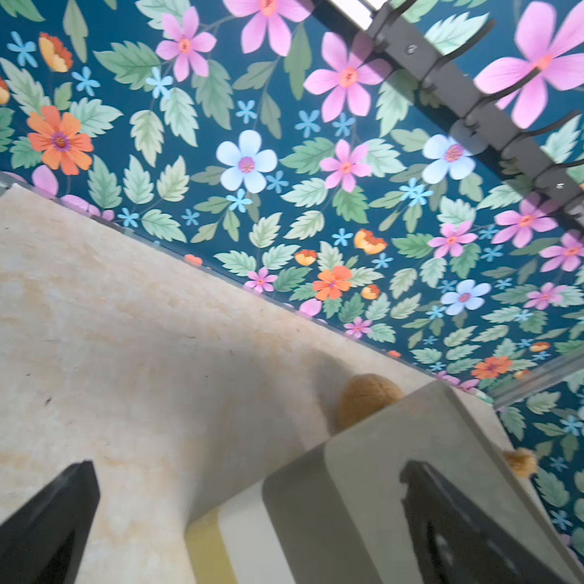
Q: distance left right from fingers to the brown plush toy near x=372, y=392 (millimetres)? No need to be exact.
A: 165 millimeters right
Q: What advance is still needed to bring the fingertips level with the brown plush toy near x=372, y=392 (millimetres)? No need to be exact.
A: 288 millimeters
